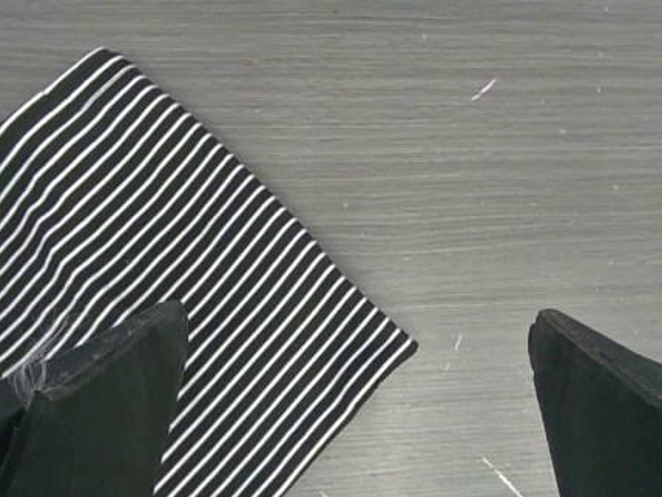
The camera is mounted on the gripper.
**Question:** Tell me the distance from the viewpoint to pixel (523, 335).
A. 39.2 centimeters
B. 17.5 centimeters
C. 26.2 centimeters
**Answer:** A

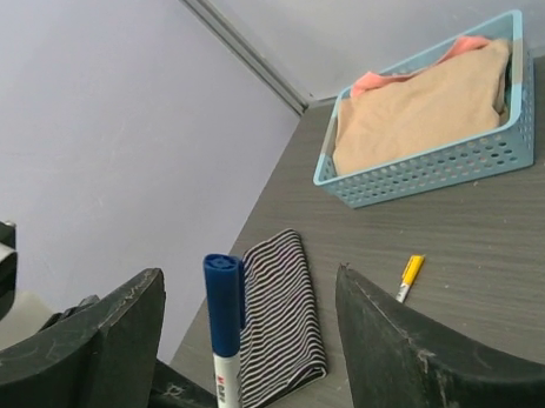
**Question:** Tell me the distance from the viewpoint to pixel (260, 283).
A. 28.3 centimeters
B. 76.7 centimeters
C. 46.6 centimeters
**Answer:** B

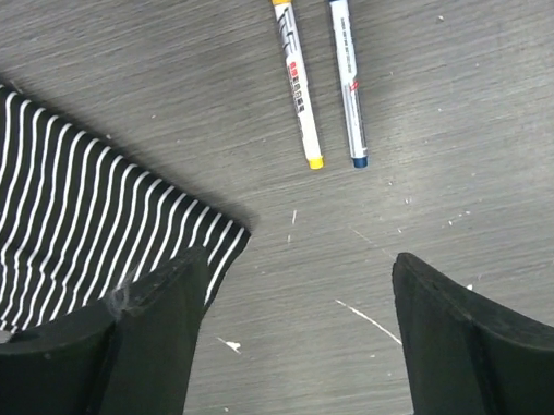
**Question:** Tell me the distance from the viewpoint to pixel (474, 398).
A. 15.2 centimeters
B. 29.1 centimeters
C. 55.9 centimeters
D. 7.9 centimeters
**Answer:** D

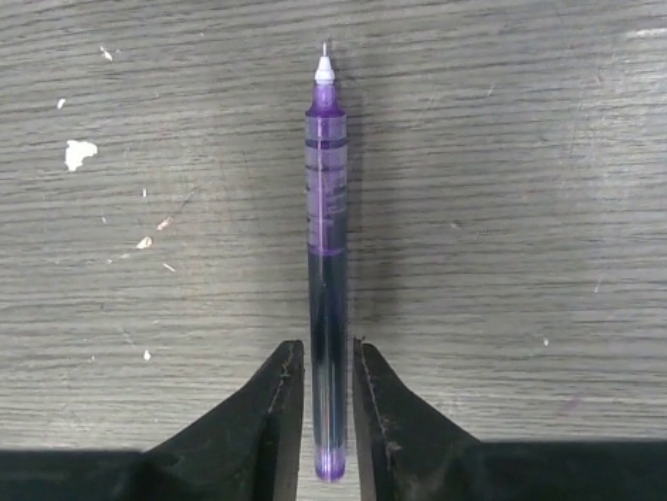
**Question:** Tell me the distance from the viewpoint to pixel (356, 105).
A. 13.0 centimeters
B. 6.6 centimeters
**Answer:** A

